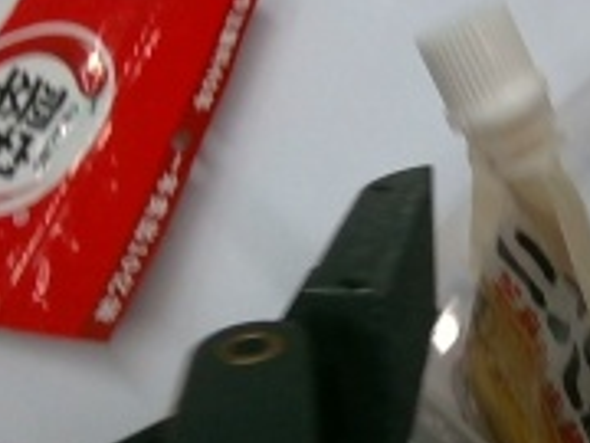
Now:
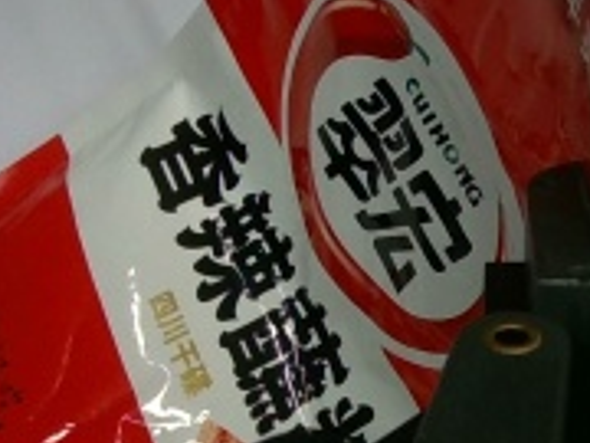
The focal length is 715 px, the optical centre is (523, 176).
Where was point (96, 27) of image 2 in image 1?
out of view
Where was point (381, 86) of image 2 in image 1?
moved
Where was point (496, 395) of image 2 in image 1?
on the gripper
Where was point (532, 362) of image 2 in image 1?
on the gripper
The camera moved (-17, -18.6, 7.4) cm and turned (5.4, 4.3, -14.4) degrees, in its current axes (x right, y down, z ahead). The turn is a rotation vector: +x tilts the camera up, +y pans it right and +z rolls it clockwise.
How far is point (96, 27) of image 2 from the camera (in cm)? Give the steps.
Same point in image 1: out of view, so can't triangulate
Depth by eye ≈ 24.9 cm
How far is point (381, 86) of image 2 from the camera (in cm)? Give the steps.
Same point in image 1: it moved, so can't triangulate
Depth by eye ≈ 15.2 cm
